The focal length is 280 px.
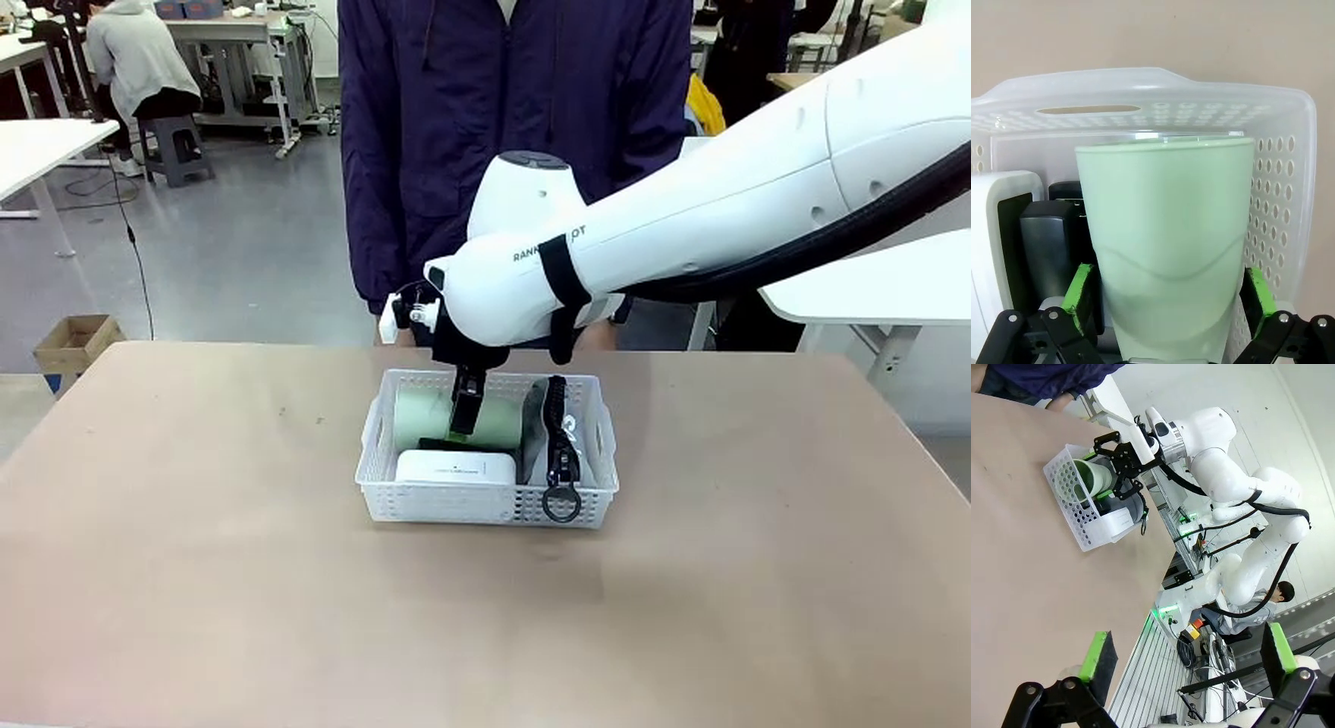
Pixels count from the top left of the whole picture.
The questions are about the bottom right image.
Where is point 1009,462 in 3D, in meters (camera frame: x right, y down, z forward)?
(-0.254, -0.147, 0.425)

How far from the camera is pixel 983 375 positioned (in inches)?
18.45

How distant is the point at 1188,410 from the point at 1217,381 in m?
0.475

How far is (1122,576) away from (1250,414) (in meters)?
2.725

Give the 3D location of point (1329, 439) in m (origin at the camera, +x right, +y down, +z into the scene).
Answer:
(1.668, -1.032, 2.106)

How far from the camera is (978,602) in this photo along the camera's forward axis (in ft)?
0.915

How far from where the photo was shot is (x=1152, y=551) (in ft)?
3.021

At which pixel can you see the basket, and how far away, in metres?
(1080, 516), 0.517 metres

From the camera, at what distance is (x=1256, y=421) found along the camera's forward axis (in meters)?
2.634

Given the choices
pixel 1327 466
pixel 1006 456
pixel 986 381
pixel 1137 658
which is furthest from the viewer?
pixel 1327 466

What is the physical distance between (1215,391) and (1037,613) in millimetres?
3034

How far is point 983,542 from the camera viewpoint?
1.053 feet

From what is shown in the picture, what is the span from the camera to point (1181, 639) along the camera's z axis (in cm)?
117.1

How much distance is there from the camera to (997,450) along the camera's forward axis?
1.321ft

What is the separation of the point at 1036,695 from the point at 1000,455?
0.446 m

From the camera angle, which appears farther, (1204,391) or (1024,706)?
(1204,391)

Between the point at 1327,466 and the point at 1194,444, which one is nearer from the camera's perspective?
the point at 1194,444

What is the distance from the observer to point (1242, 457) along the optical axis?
2814 mm
